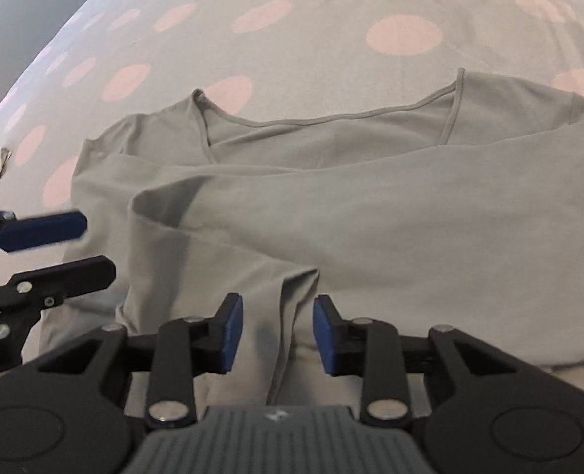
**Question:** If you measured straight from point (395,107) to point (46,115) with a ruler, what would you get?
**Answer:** 509 millimeters.

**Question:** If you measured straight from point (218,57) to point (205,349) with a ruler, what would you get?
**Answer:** 359 millimeters.

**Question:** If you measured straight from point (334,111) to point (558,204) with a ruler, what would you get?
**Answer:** 179 millimeters.

